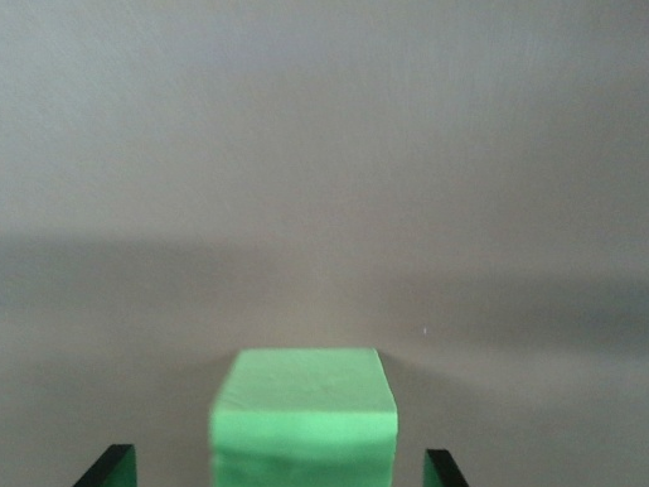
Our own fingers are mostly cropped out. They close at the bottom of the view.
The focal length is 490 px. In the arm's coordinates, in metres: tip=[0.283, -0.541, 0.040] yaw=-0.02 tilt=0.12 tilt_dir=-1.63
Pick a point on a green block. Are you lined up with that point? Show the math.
Green block: at (303, 428)
Spot straight below the gripper: (280, 472)
Gap right in the image: about 0.009 m
Gap up in the image: about 0.023 m
Image right, in the arm's axes = (cos(yaw), sin(yaw)) = (cos(-0.02), sin(-0.02)) = (1.000, -0.020)
Image up, in the arm's axes = (-sin(yaw), cos(yaw)) = (0.020, 1.000)
Move = gap right * image right + gap up * image up = 0.009 * (1.000, -0.020) + 0.023 * (0.020, 1.000) = (0.009, 0.023) m
Goal = tip + move = (0.283, -0.541) + (0.009, 0.023) = (0.292, -0.518) m
Distance to move = sqrt(0.009^2 + 0.023^2) = 0.025 m
Lined up (within 0.02 m)? 0.025 >= 0.02, so no
